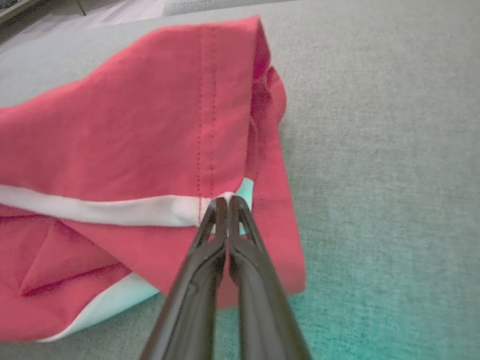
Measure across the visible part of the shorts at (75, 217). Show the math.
True size ≈ 10.8 cm
Endpoints: (57, 88), (90, 324)
Size in pixels = √((90 − 57)² + (324 − 88)²) = 238 px
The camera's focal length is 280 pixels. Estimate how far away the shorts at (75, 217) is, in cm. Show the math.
Distance from the camera = focal length × true size ÷ size in pixels = 280 × 10.8 ÷ 238 = 12.7 cm
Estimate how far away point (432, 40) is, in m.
0.199
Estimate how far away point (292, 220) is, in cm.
11.9
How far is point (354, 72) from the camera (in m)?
0.190
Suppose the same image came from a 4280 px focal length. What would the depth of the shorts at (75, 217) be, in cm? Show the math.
Distance from the camera = focal length × true size ÷ size in pixels = 4280 × 10.8 ÷ 238 = 194.2 cm
